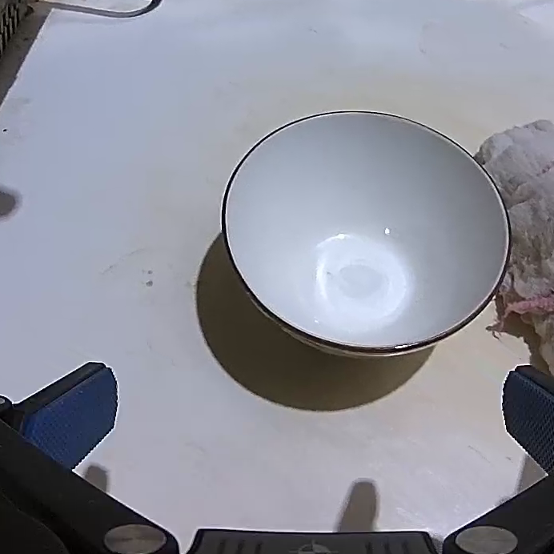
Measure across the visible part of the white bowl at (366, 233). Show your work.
Actual span ≈ 11.8 cm
Edge pixels: (221, 234), (510, 234)
Span in pixels = 510 - 221 = 289 px
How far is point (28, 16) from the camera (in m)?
0.43
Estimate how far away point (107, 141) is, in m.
0.35
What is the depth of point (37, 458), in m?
0.08
